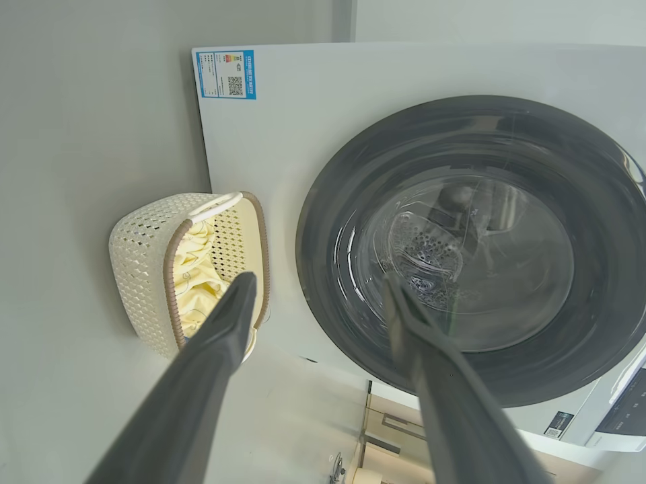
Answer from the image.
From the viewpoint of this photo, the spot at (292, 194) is 19.9 inches away.
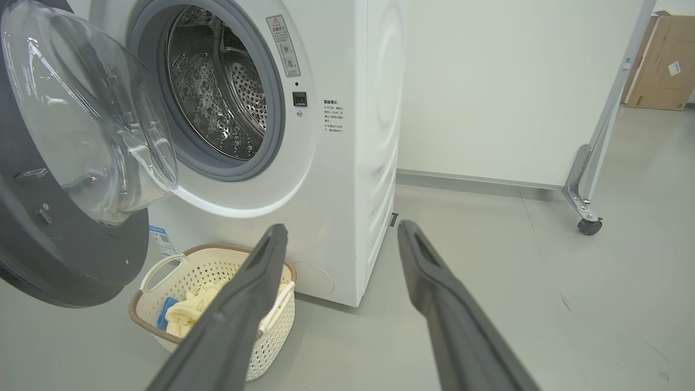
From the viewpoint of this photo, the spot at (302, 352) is 21.5 inches away.
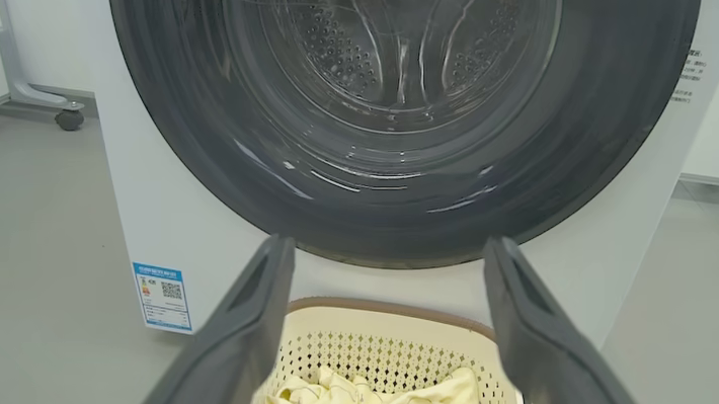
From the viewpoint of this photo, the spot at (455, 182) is 18.2 inches away.
